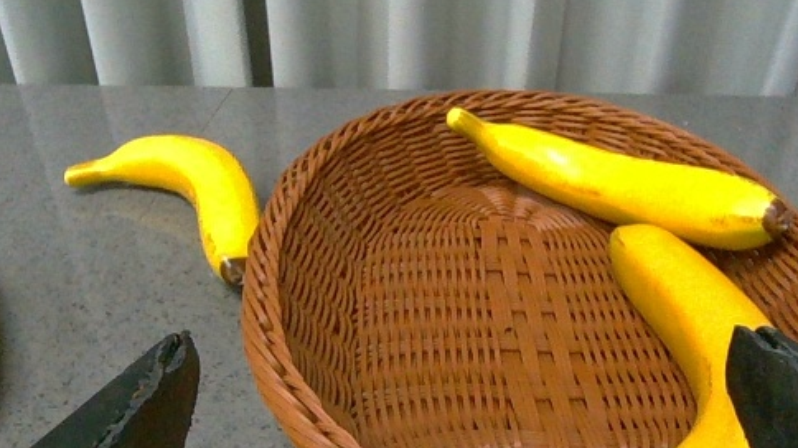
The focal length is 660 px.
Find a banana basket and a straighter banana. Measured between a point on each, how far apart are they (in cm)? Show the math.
Banana basket: at (472, 290), depth ~ 34.7 cm
Straighter banana: at (614, 183), depth ~ 36.7 cm
Gap across the image ~ 10.0 cm
Depth gap = 36.7 - 34.7 = 2.0 cm
Distance = sqrt(gap across the image**2 + depth gap**2) = sqrt(10.0**2 + 2.0**2) = 10.2 cm
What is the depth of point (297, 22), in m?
0.632
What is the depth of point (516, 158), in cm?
40.9
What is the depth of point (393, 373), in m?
0.295
